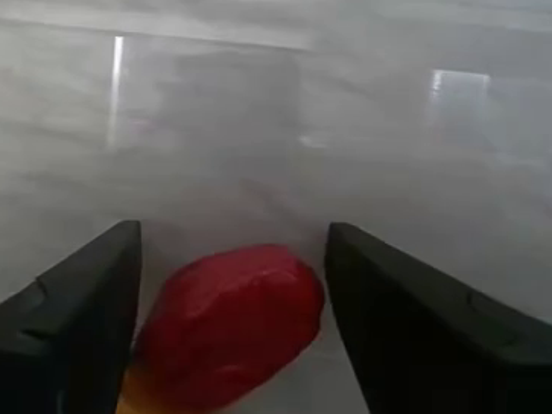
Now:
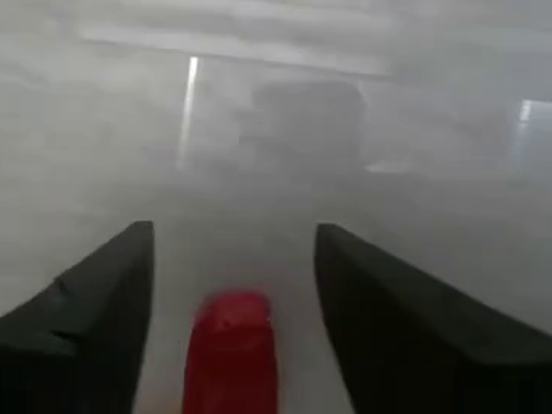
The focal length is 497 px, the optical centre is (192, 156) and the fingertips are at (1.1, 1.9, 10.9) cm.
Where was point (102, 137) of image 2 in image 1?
[22, 121]
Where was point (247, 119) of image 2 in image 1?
[177, 97]
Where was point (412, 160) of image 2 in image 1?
[336, 134]
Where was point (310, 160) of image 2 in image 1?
[239, 142]
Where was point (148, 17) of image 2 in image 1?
out of view
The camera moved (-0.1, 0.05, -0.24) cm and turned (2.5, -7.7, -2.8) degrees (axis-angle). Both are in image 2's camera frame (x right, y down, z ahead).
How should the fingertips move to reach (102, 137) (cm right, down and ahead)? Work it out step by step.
In image 1: (22, 121)
Lens distortion: small
With the camera's turn undone = (22, 121) rotated by (-2.5, 7.7, 2.8) degrees = (95, 137)
Shift in x = 95 - 102 = -7 px, too small to triangulate
Depth ≈ 13.5 cm
Right of the camera = (x - centre x) × depth / focal length = (102 - 192) × 13.5 / 497 = -2.4 cm
Down from the camera = (y - centre y) × depth / focal length = (137 - 156) × 13.5 / 497 = -0.5 cm
Offset = (right, down, depth) - fingertips = (-2.4, -0.5, 13.5) - (1.1, 1.9, 10.9) = (-3.5, -2.4, 2.6) cm
Between the fingers? no
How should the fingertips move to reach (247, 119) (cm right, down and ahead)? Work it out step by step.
In image 1: (177, 97)
Lens distortion: small
With the camera's turn undone = (177, 97) rotated by (-2.5, 7.7, 2.8) degrees = (246, 120)
Shift in x = 246 - 247 = -1 px, too small to triangulate
Depth ≈ 12.8 cm
Right of the camera = (x - centre x) × depth / focal length = (247 - 192) × 12.8 / 497 = 1.4 cm
Down from the camera = (y - centre y) × depth / focal length = (119 - 156) × 12.8 / 497 = -1.0 cm
Offset = (right, down, depth) - fingertips = (1.4, -1.0, 12.8) - (1.1, 1.9, 10.9) = (0.3, -2.9, 1.9) cm
Between the fingers? no
